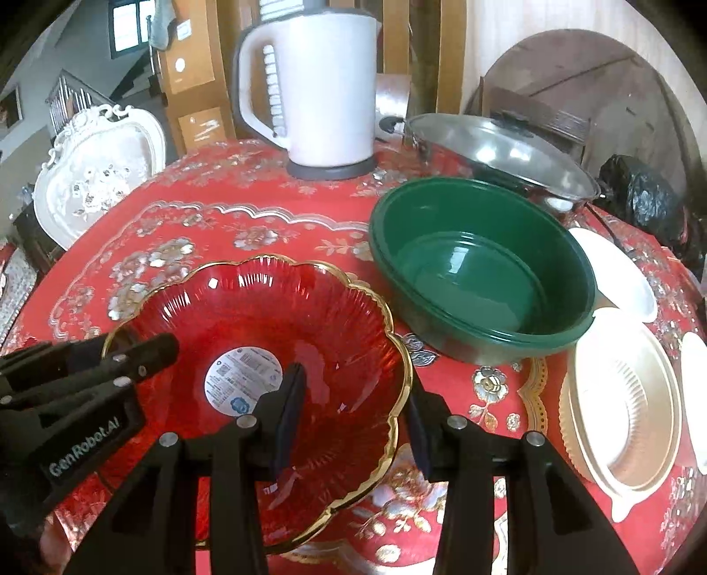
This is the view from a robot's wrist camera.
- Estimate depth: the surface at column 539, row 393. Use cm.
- Looking through the camera, the surface at column 539, row 393 is about 15.1 centimeters away.
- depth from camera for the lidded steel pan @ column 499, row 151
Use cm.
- The distance between the lens and the lidded steel pan @ column 499, row 151 is 31.9 centimeters.
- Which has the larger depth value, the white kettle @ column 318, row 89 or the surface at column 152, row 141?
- Looking at the white kettle @ column 318, row 89 and the surface at column 152, row 141, the one further back is the surface at column 152, row 141.
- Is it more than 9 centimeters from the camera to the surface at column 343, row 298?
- Yes.
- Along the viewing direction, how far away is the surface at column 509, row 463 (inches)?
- Relative to the camera, the surface at column 509, row 463 sits at a depth of 2.4 inches.
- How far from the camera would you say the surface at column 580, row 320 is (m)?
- Measured from the camera, the surface at column 580, row 320 is 0.115 meters away.
